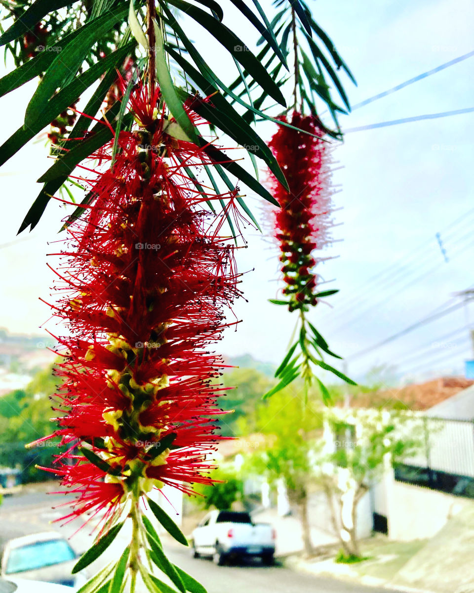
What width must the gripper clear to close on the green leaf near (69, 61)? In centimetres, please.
0.9 centimetres
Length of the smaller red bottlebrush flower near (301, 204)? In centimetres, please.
10.1 centimetres
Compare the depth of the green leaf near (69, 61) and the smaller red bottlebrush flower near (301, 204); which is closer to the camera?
the green leaf
